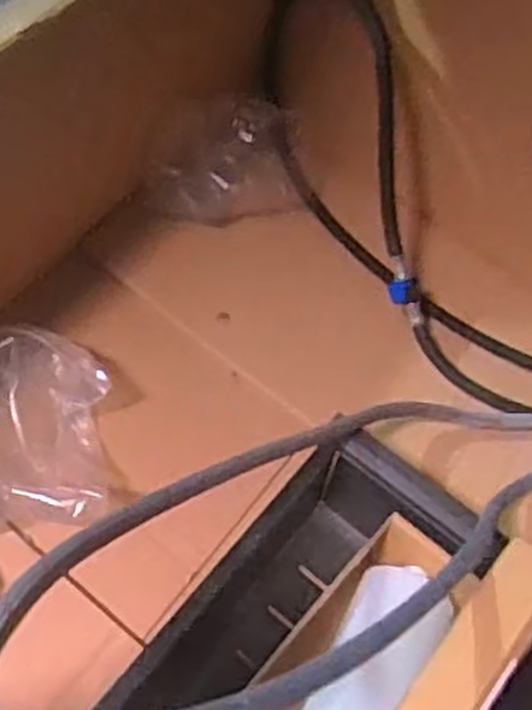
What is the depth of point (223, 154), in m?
0.648
